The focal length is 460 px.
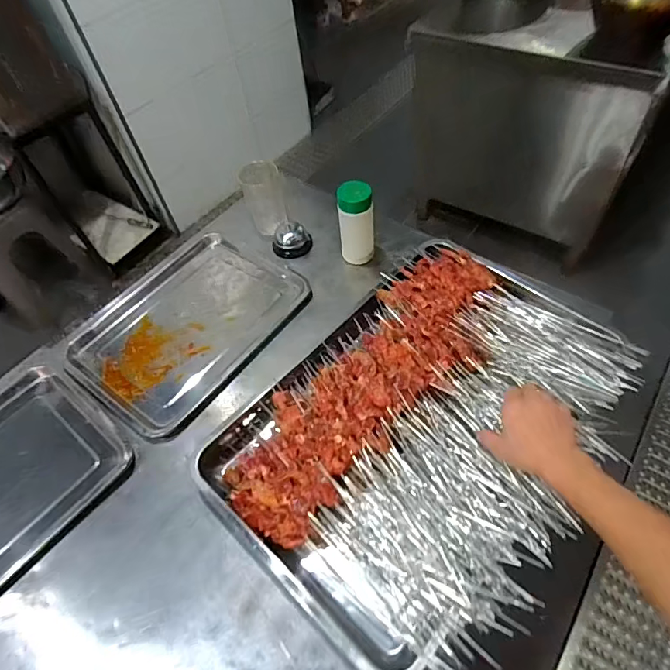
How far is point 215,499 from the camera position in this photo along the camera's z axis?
2.014 ft

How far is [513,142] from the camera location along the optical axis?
161.5 centimetres

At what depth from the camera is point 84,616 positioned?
58.9 cm

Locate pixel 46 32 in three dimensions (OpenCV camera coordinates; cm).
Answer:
(-90.8, -95.6, 148.9)

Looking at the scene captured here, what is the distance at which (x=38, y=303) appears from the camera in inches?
77.11

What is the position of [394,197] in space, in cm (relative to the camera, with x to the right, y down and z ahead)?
(26.4, -60.1, 200.2)

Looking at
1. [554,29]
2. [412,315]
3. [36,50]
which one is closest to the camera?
[412,315]

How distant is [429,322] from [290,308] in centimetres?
27.2

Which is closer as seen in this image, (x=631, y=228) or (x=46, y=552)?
(x=46, y=552)

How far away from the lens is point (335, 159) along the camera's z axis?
243.6 centimetres

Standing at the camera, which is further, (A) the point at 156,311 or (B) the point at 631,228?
(B) the point at 631,228

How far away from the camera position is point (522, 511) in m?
0.565

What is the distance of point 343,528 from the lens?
582 millimetres

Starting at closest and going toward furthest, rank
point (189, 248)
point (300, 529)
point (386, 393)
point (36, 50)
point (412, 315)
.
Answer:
point (300, 529)
point (386, 393)
point (412, 315)
point (189, 248)
point (36, 50)

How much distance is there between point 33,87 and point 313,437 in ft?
5.323

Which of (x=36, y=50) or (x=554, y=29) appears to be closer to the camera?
(x=554, y=29)

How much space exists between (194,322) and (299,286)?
0.200 m

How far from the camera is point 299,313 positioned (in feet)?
2.749

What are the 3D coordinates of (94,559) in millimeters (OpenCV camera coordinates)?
(-313, 293, 625)

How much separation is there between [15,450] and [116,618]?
1.018 feet

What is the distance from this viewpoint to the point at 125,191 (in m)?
2.081

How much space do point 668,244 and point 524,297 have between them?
1.240m

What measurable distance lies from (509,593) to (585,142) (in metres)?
1.396
